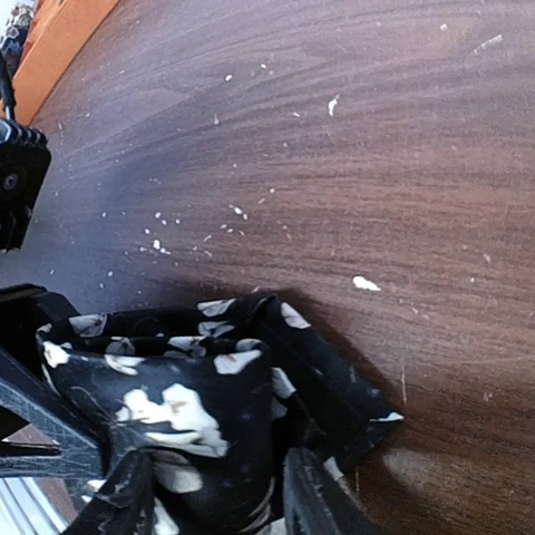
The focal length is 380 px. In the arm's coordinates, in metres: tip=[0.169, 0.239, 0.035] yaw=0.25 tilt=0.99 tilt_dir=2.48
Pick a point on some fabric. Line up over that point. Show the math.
Fabric: pixel (210, 389)
Spot straight below the gripper: (217, 468)
Gap right in the image ≈ 0.010 m
Gap up in the image ≈ 0.022 m
Image right, in the arm's axes = (cos(yaw), sin(yaw)) = (cos(0.25), sin(0.25)) = (0.969, 0.247)
Image up, in the arm's axes = (-sin(yaw), cos(yaw)) = (-0.247, 0.969)
Move = gap right · image right + gap up · image up = 0.010 · (0.969, 0.247) + 0.022 · (-0.247, 0.969) = (0.004, 0.024) m
New position = tip + move = (0.169, 0.239) + (0.004, 0.024) = (0.173, 0.263) m
Length of the move = √(0.004² + 0.024²) = 0.024 m
Lined up already (within 0.02 m)? 0.024 ≥ 0.02, so no
